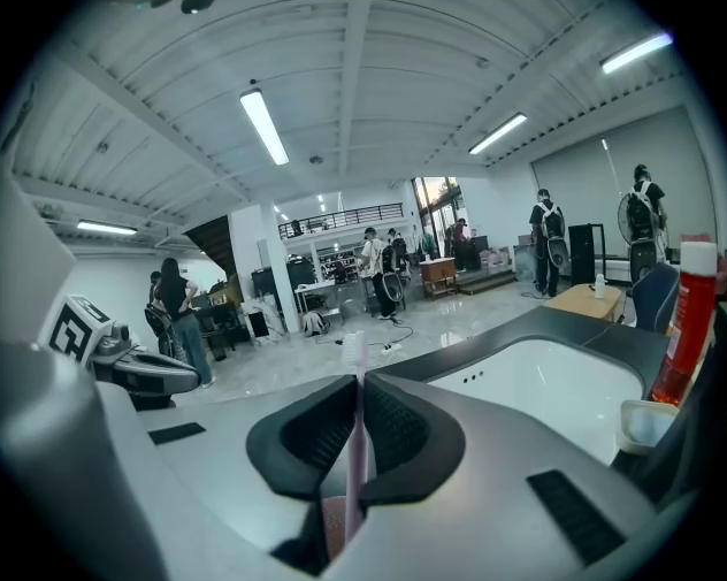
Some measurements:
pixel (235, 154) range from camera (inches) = 66
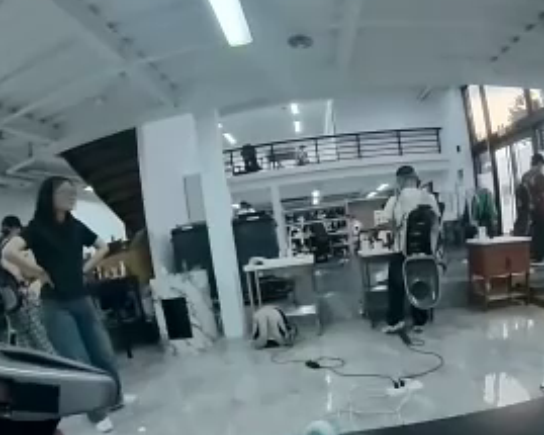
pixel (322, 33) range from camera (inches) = 109
